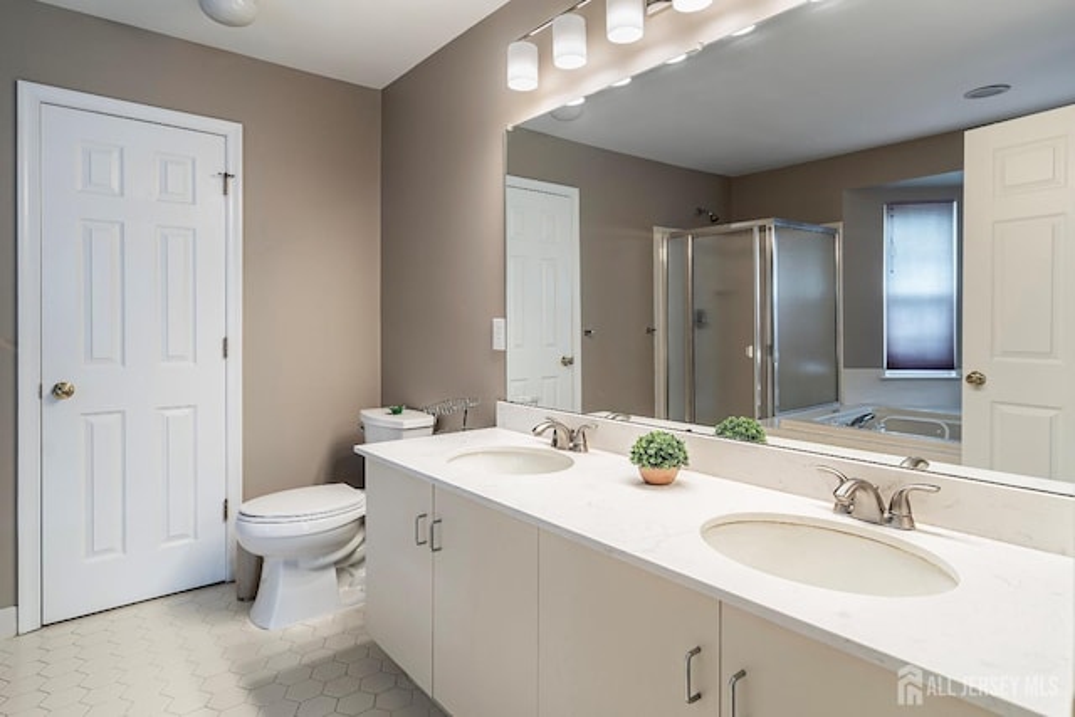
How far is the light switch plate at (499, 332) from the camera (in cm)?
235.2
